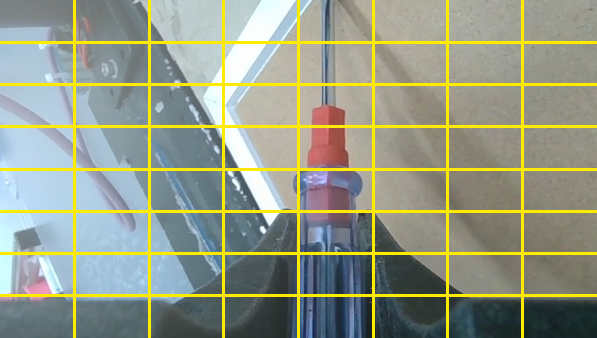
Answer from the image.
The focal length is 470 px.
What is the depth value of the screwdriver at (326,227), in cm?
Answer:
12.9 cm
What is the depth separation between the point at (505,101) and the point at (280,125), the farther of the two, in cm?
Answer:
8.5 cm
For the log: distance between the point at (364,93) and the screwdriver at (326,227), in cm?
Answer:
6.7 cm
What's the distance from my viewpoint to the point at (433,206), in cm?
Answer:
16.4 cm
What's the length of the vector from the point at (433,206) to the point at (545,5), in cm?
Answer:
7.5 cm
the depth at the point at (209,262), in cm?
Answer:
31.3 cm
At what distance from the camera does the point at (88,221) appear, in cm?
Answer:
49.3 cm
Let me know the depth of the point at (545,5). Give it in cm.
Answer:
12.0 cm
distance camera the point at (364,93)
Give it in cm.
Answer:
17.5 cm
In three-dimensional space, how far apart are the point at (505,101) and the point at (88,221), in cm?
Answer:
45.9 cm
